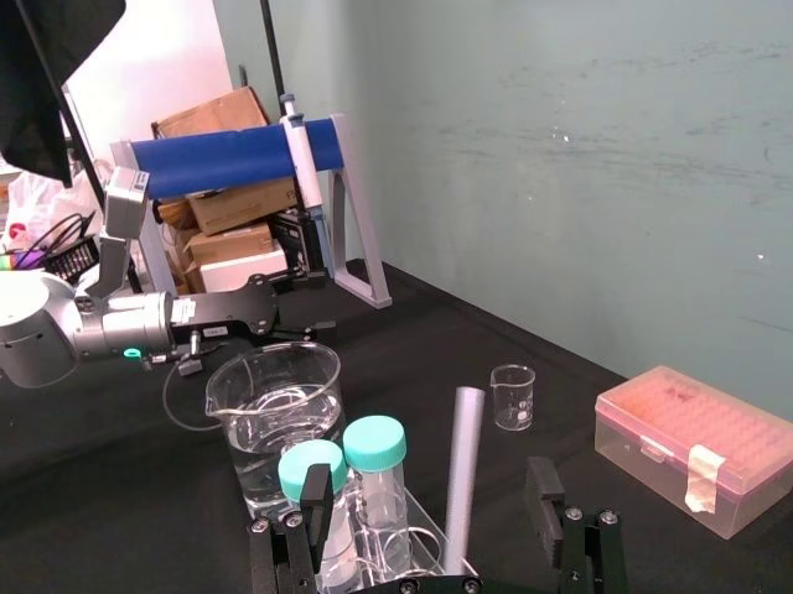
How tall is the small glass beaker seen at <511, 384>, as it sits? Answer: 4.9 cm
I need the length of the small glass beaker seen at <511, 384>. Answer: 6.0 cm
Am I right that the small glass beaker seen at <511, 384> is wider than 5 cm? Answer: no
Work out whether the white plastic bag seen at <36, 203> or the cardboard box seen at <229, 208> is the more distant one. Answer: the cardboard box
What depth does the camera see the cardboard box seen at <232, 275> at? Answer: 176.9 cm
